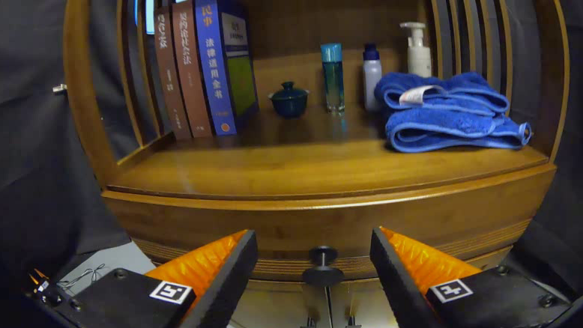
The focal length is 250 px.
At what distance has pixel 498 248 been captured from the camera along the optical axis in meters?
0.210

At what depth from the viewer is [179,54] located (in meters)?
0.346

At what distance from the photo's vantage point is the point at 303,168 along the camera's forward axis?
0.259 meters

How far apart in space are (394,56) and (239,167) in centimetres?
43.7

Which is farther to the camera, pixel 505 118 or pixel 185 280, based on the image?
pixel 505 118

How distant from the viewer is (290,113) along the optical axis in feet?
1.429

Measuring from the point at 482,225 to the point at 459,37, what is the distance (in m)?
0.398

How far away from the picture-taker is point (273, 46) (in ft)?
1.614

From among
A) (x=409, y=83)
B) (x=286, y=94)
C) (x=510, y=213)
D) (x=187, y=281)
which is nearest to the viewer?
(x=187, y=281)

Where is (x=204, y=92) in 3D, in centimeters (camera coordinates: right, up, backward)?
(-15.2, 13.5, -38.4)

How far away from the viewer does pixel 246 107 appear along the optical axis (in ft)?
1.541

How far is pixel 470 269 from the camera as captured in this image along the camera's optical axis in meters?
0.077

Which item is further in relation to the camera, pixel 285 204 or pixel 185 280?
pixel 285 204

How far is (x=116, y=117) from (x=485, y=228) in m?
1.252

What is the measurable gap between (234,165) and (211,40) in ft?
0.795

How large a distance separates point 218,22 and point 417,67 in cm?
36.7

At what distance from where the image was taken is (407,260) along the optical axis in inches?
3.98

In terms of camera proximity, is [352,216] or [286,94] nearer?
[352,216]

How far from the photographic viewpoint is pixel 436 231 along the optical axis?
20.4 centimetres

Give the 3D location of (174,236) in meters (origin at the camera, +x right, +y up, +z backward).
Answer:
(-0.134, -0.098, -0.249)

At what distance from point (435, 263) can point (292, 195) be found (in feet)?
0.460

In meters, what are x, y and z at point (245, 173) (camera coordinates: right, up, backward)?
(-0.050, -0.012, -0.264)

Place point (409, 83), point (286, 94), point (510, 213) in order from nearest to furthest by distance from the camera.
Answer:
point (510, 213)
point (409, 83)
point (286, 94)
